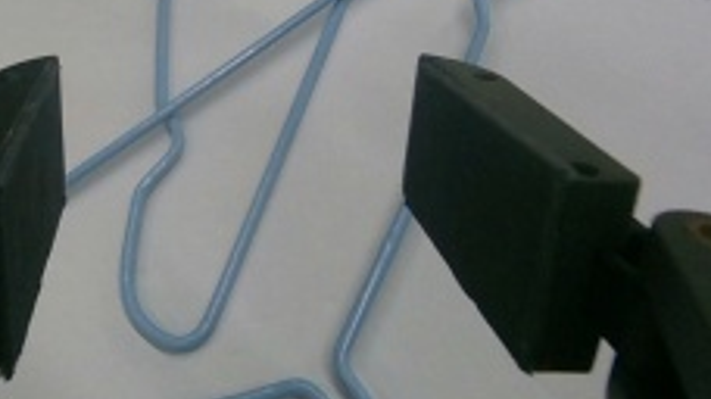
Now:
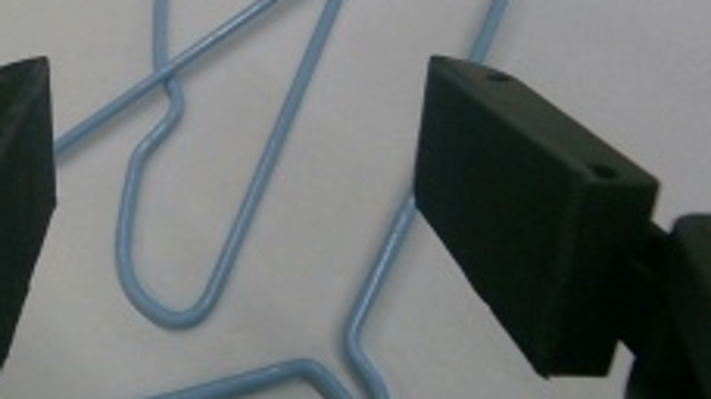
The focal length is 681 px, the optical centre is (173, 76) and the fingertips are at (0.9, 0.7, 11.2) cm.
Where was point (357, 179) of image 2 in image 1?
[346, 209]
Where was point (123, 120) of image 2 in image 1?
[127, 156]
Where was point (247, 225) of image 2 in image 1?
[244, 254]
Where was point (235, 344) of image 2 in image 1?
[232, 366]
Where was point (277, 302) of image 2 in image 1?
[272, 326]
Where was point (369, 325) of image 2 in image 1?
[358, 346]
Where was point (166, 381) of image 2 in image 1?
out of view
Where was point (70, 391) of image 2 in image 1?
out of view
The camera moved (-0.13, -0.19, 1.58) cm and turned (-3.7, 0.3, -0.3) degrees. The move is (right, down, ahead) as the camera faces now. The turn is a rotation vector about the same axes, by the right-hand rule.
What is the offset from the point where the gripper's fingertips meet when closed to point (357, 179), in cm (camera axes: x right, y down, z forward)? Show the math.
Match in image 1: (346, 209)
Lens distortion: small
Without the rotation = (346, 209) rotated by (3.7, -0.3, 0.3) degrees = (340, 165)
Parallax in x = 340 - 357 = -17 px
Pixels from centre = 340 - 173 = 167 px
Depth = (focal length × move right - pixels from centre × move ahead) / parallax = (681 × (-0.13) - 167 × 1.58) / (-17) = (-88.53 - 263.86) / (-17) = -352.39 / (-17) = 20.7 cm
Right of the camera = (x - centre x) × depth / focal length = (357 - 173) × 20.7 / 681 = 5.6 cm
Down from the camera = (y - centre y) × depth / focal length = (179 - 76) × 20.7 / 681 = 3.1 cm
From the fingertips = (right, down, depth) - fingertips = (5.6, 3.1, 20.7) - (0.9, 0.7, 11.2) = (4.7, 2.4, 9.5) cm
Between the fingers? no
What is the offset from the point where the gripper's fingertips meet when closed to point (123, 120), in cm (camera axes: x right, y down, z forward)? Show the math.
Match in image 1: (127, 156)
Lens distortion: small
Without the rotation = (127, 156) rotated by (3.7, -0.3, 0.3) degrees = (123, 111)
Parallax in y = 111 - 120 = -9 px, too small to triangulate
Depth ≈ 23.0 cm
Right of the camera = (x - centre x) × depth / focal length = (123 - 173) × 23.0 / 681 = -1.7 cm
Down from the camera = (y - centre y) × depth / focal length = (120 - 76) × 23.0 / 681 = 1.5 cm
From the fingertips = (right, down, depth) - fingertips = (-1.7, 1.5, 23.0) - (0.9, 0.7, 11.2) = (-2.6, 0.8, 11.8) cm
Between the fingers? no
